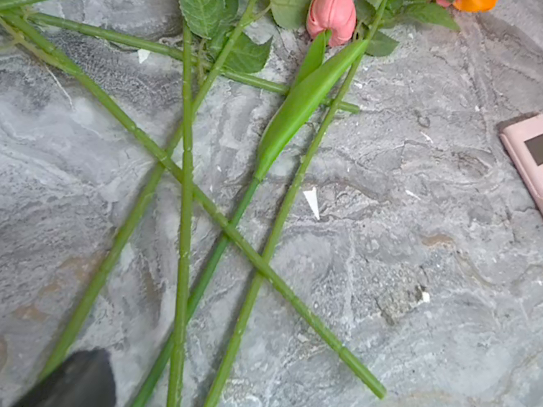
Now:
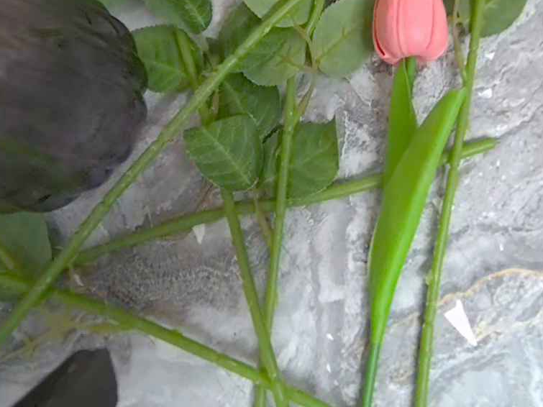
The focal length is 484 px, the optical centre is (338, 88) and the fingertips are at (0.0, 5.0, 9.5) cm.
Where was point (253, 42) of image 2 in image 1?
out of view
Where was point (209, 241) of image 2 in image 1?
[148, 66]
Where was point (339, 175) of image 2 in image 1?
[258, 75]
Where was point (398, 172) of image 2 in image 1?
[303, 84]
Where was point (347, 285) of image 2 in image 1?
[242, 142]
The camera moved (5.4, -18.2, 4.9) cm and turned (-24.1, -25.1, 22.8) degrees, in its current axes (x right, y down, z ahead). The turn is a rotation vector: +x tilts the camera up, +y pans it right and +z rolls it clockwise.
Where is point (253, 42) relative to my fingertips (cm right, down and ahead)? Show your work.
In image 1: out of view, so can't triangulate
Estimated depth ≈ 22.4 cm
Right of the camera = (x - centre x) · depth / focal length = (253 - 338) · 22.4 / 484 = -3.9 cm
Down from the camera = (y - centre y) · depth / focal length = (42 - 88) · 22.4 / 484 = -2.1 cm
Offset = (right, down, depth) - fingertips = (-3.9, -2.1, 22.4) - (0.0, 5.0, 9.5) = (-3.9, -7.1, 12.9) cm
Would the fingertips close on that exact spot? no
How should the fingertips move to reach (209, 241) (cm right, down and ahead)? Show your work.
In image 1: (148, 66)
Lens distortion: small
Without the rotation = (148, 66) rotated by (24.1, 25.1, -22.8) degrees = (325, -105)
Shift in y = -105 - 241 = -346 px
Pixels from centre = -105 - 88 = -193 px
Depth = (focal length · move down - pixels from centre · move ahead) / shift = (484 · (-18.2) - (-193) · 4.9) / (-346) = (-8808.8 - (-945.7)) / (-346) = -7863.1 / (-346) = 22.7 cm
Right of the camera ≈ -6.1 cm
Down from the camera ≈ 6.7 cm
Offset = (right, down, depth) - fingertips = (-6.1, 6.7, 22.7) - (0.0, 5.0, 9.5) = (-6.1, 1.7, 13.2) cm
Would the fingertips close on that exact spot? no
